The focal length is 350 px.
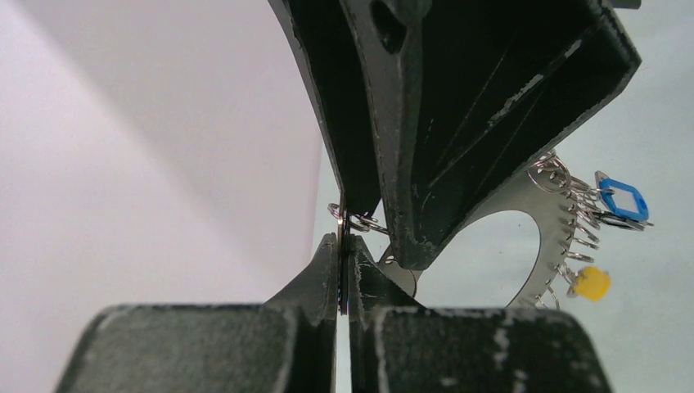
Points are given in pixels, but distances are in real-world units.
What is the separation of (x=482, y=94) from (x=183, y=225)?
26.21 inches

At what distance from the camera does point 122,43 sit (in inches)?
25.14

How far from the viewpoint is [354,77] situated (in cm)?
11.0

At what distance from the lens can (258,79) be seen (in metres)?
0.766

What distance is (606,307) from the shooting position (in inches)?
11.47

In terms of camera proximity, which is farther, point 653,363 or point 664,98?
point 664,98

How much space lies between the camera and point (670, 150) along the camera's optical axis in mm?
274

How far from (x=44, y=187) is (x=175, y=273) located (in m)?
0.244

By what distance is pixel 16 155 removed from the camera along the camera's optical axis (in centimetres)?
54.5

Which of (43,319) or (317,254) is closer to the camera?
(317,254)

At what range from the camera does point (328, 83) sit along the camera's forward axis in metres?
0.107

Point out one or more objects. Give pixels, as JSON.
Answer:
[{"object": "keyring", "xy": [544, 214]}, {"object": "blue tag", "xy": [622, 201]}, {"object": "yellow tag", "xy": [591, 282]}]

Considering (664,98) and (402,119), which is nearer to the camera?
(402,119)

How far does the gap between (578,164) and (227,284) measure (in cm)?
60.5

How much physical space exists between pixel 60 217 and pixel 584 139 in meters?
0.732

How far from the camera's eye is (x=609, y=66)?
82 mm

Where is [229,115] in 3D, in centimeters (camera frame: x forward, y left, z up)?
(72.3, 24.7, 16.9)

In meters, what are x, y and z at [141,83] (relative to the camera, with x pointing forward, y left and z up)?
(0.645, 0.385, 0.211)
